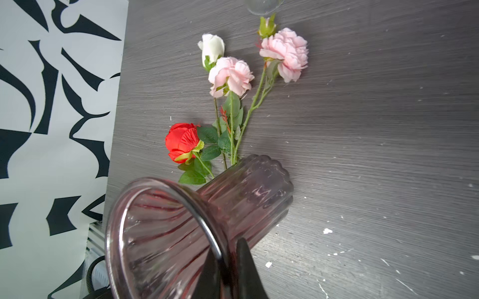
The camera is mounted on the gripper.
**9 cm: is the red rose wider than that?**
no

**How far does the red rose lie from the point of view of this shot?**
32 cm

